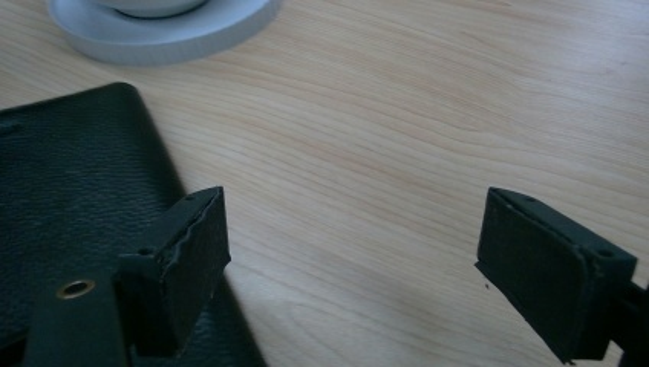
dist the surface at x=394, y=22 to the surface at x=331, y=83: 86 mm.
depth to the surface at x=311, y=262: 141 mm.
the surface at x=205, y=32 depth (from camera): 215 mm.
